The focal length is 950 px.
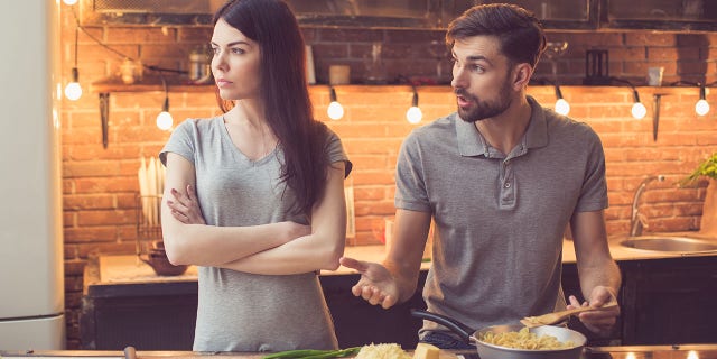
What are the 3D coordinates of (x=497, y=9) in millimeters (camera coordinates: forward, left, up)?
(2488, -364, 443)

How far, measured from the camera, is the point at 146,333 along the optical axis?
3.56 m

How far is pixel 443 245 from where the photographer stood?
249 centimetres

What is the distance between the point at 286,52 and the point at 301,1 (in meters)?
1.66

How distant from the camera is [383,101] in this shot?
14.4 ft

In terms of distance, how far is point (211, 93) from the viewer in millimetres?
4113

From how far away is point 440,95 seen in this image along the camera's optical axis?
446cm

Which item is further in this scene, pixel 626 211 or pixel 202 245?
pixel 626 211

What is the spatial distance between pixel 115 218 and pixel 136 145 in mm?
328

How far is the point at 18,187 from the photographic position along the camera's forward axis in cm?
327

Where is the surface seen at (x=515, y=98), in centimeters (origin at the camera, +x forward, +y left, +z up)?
(252, -42, 21)

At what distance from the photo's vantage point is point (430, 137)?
8.29 feet

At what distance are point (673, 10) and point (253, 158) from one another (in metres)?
2.75

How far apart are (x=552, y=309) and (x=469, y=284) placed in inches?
9.4

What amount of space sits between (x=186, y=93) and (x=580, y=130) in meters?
2.11

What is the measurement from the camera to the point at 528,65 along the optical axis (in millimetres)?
2512

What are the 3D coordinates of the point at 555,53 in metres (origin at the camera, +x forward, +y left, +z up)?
(4.32, -0.89, 0.57)

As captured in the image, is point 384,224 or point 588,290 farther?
point 384,224

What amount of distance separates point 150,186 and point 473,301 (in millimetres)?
1900

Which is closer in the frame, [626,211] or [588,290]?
[588,290]

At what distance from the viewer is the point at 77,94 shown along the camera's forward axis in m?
3.90
